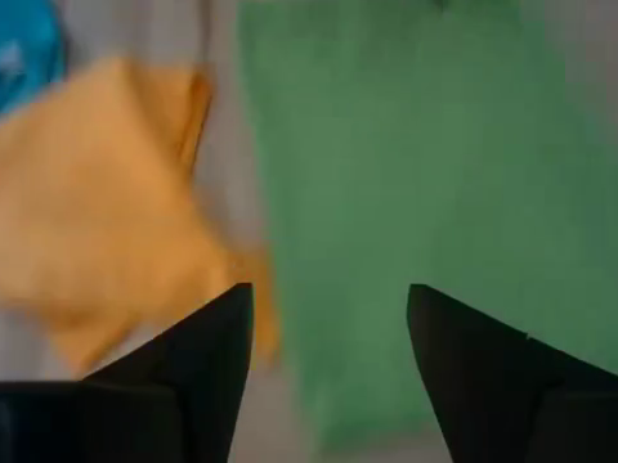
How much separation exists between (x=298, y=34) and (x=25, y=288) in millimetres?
233

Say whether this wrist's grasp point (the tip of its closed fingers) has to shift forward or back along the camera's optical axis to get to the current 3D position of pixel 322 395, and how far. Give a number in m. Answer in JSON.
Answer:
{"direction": "forward", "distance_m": 0.086}

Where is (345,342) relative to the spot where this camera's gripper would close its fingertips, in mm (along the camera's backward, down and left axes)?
(-93, 34, -10)

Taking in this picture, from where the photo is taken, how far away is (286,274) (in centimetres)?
22.1

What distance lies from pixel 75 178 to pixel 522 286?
24.9cm

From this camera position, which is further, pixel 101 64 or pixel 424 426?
pixel 101 64

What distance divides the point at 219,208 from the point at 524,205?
166 millimetres

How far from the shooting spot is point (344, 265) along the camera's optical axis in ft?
0.714

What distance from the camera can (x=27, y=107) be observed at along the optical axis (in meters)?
0.279

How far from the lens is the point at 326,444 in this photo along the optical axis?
0.188m

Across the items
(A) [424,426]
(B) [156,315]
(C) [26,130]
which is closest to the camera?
(A) [424,426]

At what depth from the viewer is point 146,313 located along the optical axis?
21.4 centimetres

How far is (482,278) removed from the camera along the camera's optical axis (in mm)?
200

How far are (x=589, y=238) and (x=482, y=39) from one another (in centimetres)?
13.6

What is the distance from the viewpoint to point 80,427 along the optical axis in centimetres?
3.4

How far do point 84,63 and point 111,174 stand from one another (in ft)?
0.498

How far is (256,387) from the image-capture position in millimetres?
204

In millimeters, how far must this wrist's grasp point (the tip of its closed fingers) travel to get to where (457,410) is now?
38

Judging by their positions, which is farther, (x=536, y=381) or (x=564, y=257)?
(x=564, y=257)

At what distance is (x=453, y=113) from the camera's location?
0.238 m

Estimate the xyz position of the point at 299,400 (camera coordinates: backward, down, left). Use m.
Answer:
(-0.197, 0.081, 0.005)

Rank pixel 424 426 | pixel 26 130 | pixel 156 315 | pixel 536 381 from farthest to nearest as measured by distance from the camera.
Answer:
1. pixel 26 130
2. pixel 156 315
3. pixel 424 426
4. pixel 536 381

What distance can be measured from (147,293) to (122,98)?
0.439ft

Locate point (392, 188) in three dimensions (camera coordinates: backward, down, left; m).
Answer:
(-0.228, -0.023, -0.045)

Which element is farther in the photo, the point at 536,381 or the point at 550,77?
the point at 550,77

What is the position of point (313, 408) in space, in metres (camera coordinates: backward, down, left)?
(-0.194, 0.083, -0.002)

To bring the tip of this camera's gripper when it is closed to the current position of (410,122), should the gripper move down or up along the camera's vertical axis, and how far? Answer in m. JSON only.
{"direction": "up", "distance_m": 0.083}
